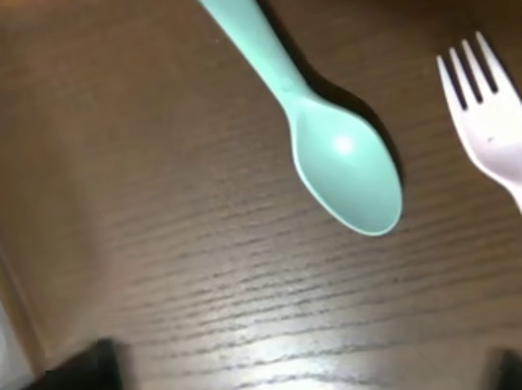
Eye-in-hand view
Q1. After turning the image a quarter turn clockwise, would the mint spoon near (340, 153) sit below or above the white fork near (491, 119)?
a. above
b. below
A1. a

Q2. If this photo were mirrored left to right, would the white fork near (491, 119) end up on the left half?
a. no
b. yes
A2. b

